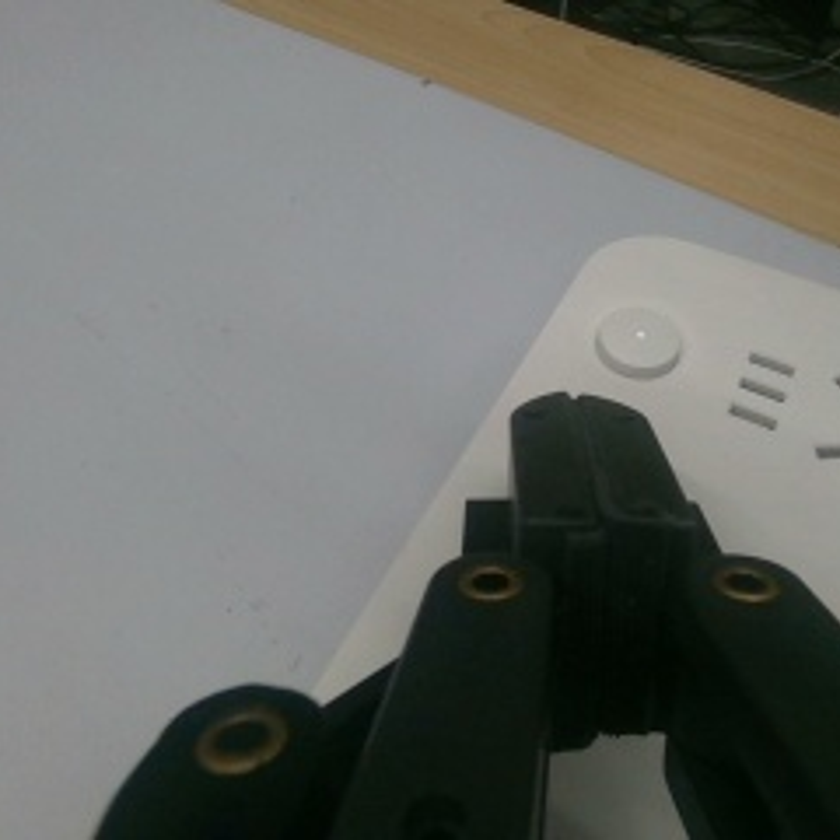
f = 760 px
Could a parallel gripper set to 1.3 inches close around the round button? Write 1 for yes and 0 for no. 1
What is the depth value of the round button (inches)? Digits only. 5
